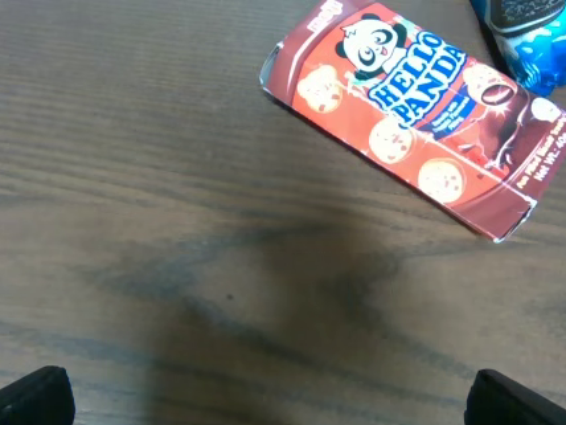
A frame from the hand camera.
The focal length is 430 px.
Question: sideways + vertical offset from gripper axis to the Hello Panda box at x=441, y=119
A: 8 centimetres right; 3 centimetres down
B: 8 centimetres left; 3 centimetres down
C: 8 centimetres left; 3 centimetres up
D: 8 centimetres right; 3 centimetres up
Answer: D: 8 centimetres right; 3 centimetres up

Question: Along the approach vector, what's the offset from the TCP to the Hello Panda box at x=441, y=119?
A: 3 centimetres
B: 6 centimetres
C: 13 centimetres
Answer: C: 13 centimetres

Question: Which direction and how far sideways to align the fingertips with the blue Oreo packet at x=556, y=47?
A: 15 centimetres right
B: 15 centimetres left
Answer: A: 15 centimetres right

Question: Please report the distance between the lens and the blue Oreo packet at x=556, y=47.
A: 22 centimetres
B: 12 centimetres
Answer: A: 22 centimetres

Question: The blue Oreo packet at x=556, y=47: how far above or below the gripper axis, as the wrist camera sees it?
A: 6 centimetres up
B: 6 centimetres down
Answer: A: 6 centimetres up

